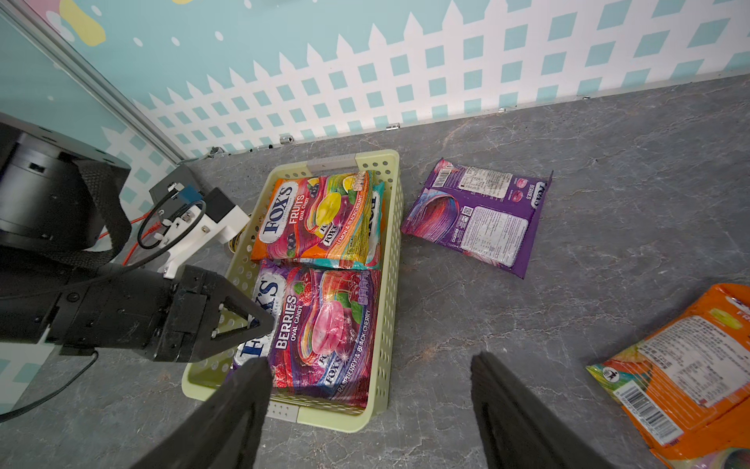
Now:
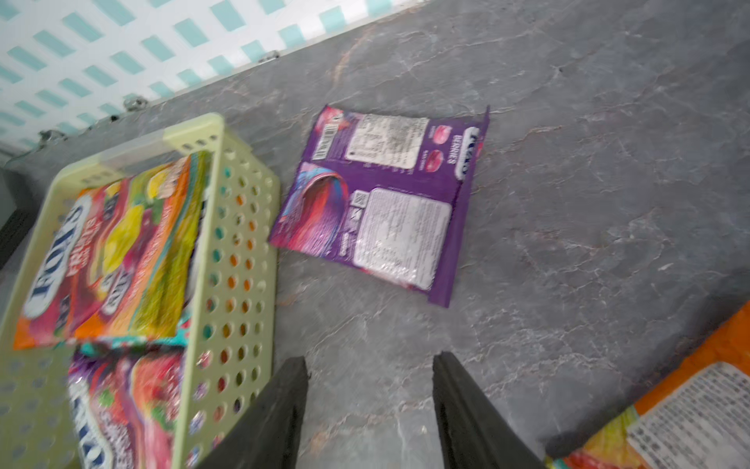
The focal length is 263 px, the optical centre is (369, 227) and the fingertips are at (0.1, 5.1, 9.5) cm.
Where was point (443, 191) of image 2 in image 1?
[523, 212]
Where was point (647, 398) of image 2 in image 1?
[650, 334]
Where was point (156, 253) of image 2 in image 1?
[355, 218]
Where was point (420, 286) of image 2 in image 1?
[506, 264]
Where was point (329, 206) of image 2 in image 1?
[446, 212]
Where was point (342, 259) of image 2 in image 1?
[452, 244]
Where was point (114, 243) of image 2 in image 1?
[324, 210]
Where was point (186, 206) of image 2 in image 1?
[367, 198]
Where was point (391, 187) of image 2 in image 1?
[488, 207]
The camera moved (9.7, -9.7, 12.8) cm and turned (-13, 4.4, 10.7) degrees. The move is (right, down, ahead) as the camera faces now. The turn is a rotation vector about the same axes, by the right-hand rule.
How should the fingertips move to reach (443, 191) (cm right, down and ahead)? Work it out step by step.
Same point in image 1: (523, 212)
Lens distortion: small
Corrected for the turn = (523, 212) rotated by (13, -4.4, -10.7) degrees = (493, 125)
Disparity in y = 125 - 191 = -66 px
Pixels from centre = 125 - 227 = -102 px
Depth = (focal length * move down - pixels from centre * move ahead) / disparity = (263 * (-9.7) - (-102) * 12.8) / (-66) = (-2551.1 - (-1305.6)) / (-66) = -1245.5 / (-66) = 18.9 cm
Right of the camera: about 5.4 cm
Down from the camera: about -2.4 cm
Offset = (right, down, depth) - fingertips = (5.4, -2.4, 18.9) - (0.1, 5.1, 9.5) = (5.3, -7.5, 9.4) cm
Between the fingers? no
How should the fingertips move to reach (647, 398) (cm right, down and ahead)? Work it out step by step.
Same point in image 1: (650, 334)
Lens distortion: small
Corrected for the turn = (650, 334) rotated by (13, -4.4, -10.7) degrees = (608, 219)
Disparity in y = 219 - 398 = -179 px
Pixels from centre = 219 - 227 = -8 px
Depth = (focal length * move down - pixels from centre * move ahead) / disparity = (263 * (-9.7) - (-8) * 12.8) / (-179) = (-2551.1 - (-102.4)) / (-179) = -2448.7 / (-179) = 13.7 cm
Right of the camera: about 14.5 cm
Down from the camera: about 8.3 cm
Offset = (right, down, depth) - fingertips = (14.5, 8.3, 13.7) - (0.1, 5.1, 9.5) = (14.4, 3.2, 4.2) cm
Between the fingers? no
